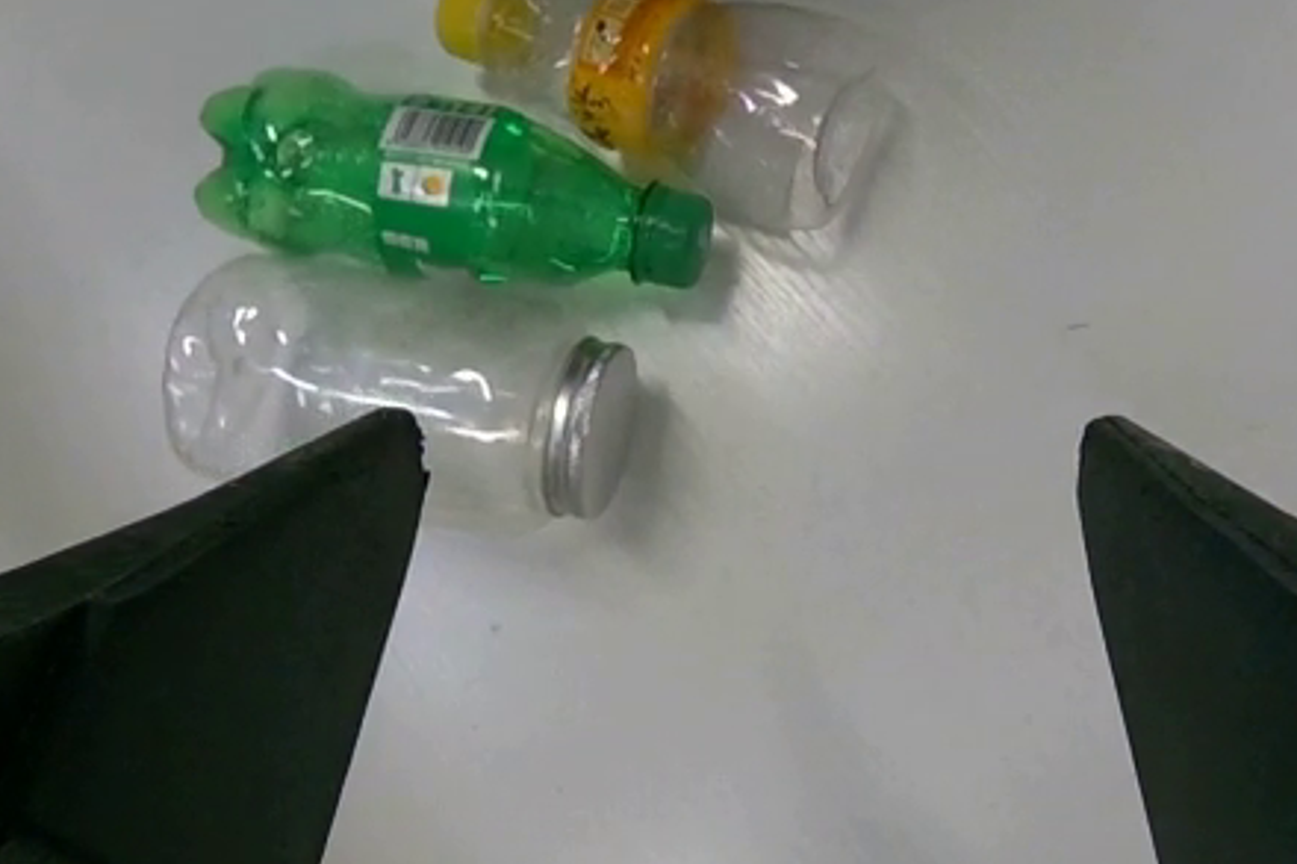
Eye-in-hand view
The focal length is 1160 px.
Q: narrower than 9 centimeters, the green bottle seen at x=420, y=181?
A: Yes
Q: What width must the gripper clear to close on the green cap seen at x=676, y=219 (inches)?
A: 0.9
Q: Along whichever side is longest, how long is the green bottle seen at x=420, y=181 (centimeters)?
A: 15.5
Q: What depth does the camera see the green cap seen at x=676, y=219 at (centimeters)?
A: 34.8
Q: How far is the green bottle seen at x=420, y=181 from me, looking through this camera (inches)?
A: 13.3
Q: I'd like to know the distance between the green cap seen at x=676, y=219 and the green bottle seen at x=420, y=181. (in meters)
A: 0.075
